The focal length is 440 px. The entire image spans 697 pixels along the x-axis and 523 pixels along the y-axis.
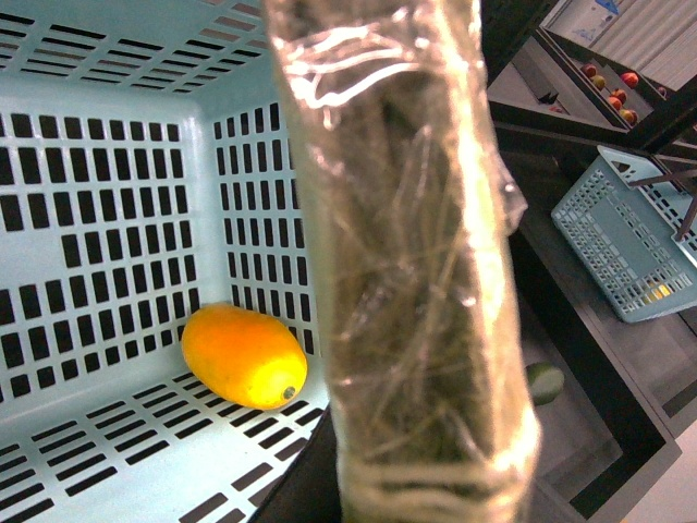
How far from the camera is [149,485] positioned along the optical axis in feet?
0.793

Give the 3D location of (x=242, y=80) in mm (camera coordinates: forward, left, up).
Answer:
(288, 70, 125)

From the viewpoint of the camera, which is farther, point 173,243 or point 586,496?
point 586,496

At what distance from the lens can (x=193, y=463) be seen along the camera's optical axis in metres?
0.258

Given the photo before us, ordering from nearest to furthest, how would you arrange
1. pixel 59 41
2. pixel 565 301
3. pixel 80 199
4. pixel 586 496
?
1. pixel 59 41
2. pixel 80 199
3. pixel 586 496
4. pixel 565 301

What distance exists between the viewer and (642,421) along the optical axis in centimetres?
70.4

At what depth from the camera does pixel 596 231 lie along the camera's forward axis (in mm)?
997

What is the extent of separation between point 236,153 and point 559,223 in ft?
3.184

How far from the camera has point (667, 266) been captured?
0.878 meters

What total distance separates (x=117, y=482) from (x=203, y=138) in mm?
238

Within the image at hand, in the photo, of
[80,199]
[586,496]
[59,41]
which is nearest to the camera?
[59,41]

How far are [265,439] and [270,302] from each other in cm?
10.1

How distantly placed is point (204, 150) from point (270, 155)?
7.1cm

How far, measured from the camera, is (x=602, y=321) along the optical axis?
91.4 centimetres

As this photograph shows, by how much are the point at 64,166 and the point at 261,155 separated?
0.408 feet

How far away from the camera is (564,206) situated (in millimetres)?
1060

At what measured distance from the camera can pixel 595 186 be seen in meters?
0.991

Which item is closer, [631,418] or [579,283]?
[631,418]

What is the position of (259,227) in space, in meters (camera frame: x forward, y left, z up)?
(0.321, 0.065, 0.030)

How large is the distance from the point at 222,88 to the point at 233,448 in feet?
0.784

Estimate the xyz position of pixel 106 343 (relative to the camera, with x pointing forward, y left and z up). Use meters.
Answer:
(0.309, 0.173, -0.055)

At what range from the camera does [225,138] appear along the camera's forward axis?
12.70 inches

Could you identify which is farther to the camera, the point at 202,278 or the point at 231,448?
the point at 202,278
